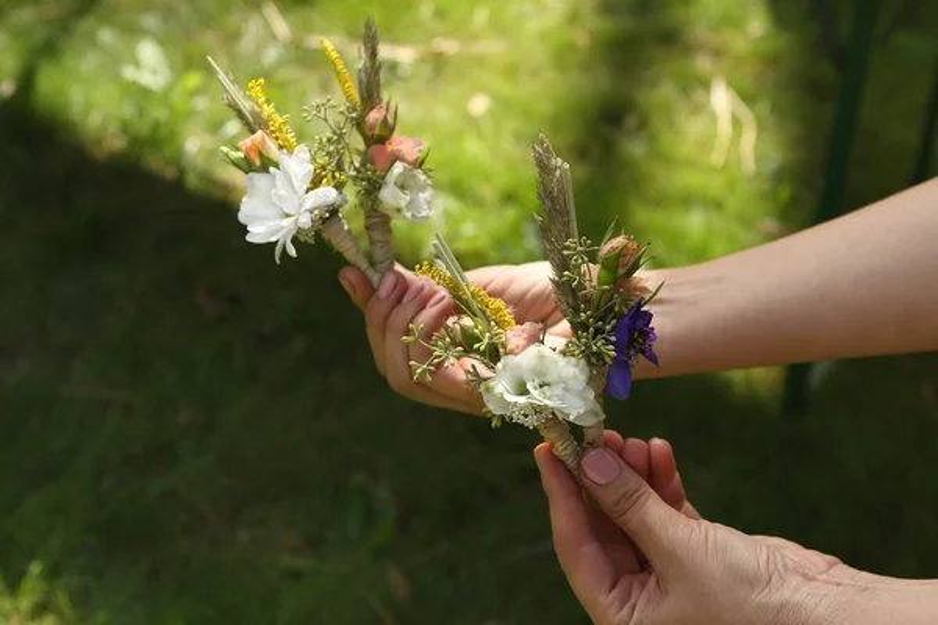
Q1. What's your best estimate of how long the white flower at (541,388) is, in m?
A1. 0.047 m

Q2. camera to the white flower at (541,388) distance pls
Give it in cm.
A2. 67.2 cm

